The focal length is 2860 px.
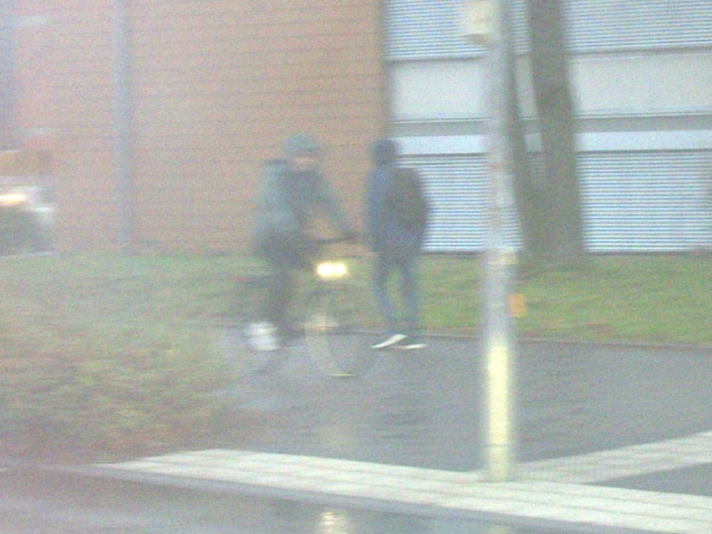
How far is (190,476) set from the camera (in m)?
16.2

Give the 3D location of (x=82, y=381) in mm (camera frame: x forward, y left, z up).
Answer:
(17374, 1658, -692)

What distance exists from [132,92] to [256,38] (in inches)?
98.0

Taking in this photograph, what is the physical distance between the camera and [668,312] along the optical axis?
24.4 metres

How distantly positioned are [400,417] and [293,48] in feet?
80.1

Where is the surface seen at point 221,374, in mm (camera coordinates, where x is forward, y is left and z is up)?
(18282, 857, -685)

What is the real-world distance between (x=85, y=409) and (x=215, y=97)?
2657cm

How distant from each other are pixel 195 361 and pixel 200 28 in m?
26.1

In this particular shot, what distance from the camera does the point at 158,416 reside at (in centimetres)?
1734

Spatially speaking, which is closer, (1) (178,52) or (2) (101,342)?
(2) (101,342)

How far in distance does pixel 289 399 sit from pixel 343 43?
24.0m

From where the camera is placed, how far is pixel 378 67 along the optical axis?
41.8 meters

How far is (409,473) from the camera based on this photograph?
15.7 metres

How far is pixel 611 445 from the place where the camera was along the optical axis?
1716cm

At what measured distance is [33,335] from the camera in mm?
18286

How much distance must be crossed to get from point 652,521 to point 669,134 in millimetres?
25919

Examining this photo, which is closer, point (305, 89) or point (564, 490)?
point (564, 490)

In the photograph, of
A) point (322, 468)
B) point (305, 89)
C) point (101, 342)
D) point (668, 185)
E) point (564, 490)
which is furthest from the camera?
point (305, 89)

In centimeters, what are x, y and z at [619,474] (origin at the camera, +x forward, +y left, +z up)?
(1527, -140, -110)

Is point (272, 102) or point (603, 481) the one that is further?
point (272, 102)

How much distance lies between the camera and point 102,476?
56.4 feet

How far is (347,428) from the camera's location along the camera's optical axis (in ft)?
59.4

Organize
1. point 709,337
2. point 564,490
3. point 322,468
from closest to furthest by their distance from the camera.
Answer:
point 564,490 → point 322,468 → point 709,337
